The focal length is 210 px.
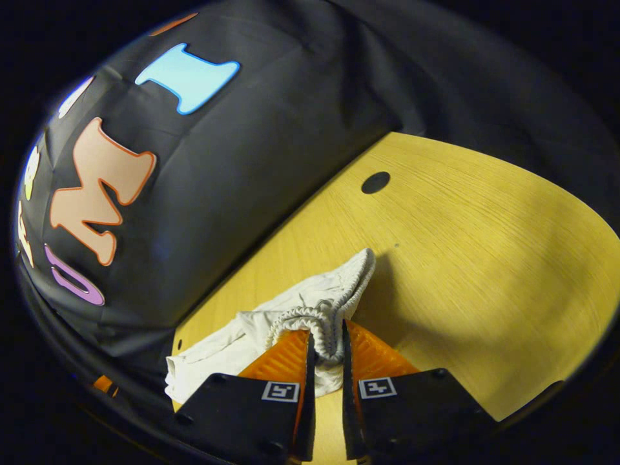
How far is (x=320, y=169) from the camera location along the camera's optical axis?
0.419 meters

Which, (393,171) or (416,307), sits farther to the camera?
(393,171)

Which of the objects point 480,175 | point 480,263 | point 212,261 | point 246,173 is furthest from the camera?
point 212,261

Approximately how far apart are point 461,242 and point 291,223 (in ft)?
1.104

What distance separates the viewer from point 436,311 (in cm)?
14.1

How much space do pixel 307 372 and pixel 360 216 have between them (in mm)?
252

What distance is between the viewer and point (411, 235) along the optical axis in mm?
211

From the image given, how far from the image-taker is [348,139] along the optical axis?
0.392 metres

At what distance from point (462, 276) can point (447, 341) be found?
6.6 centimetres

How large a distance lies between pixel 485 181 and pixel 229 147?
1.399 ft

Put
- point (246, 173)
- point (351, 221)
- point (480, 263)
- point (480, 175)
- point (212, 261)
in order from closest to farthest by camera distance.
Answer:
point (480, 263)
point (480, 175)
point (351, 221)
point (246, 173)
point (212, 261)

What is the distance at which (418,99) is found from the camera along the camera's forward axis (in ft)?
1.143

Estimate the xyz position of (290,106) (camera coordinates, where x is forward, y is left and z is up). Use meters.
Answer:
(0.333, 0.043, 0.278)

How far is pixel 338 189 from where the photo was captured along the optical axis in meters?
0.388

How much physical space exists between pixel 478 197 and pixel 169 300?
0.810 meters

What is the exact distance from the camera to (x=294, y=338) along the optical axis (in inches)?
4.31

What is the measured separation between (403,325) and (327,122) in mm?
408

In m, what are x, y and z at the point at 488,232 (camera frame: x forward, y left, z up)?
(0.143, -0.168, 0.001)

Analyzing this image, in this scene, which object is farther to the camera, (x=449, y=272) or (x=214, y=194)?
(x=214, y=194)

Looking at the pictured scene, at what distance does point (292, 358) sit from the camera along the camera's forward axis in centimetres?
8.8

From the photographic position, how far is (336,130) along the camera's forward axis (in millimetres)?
375

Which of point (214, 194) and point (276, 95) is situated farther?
point (214, 194)

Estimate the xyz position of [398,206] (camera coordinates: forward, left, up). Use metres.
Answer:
(0.254, -0.115, 0.040)
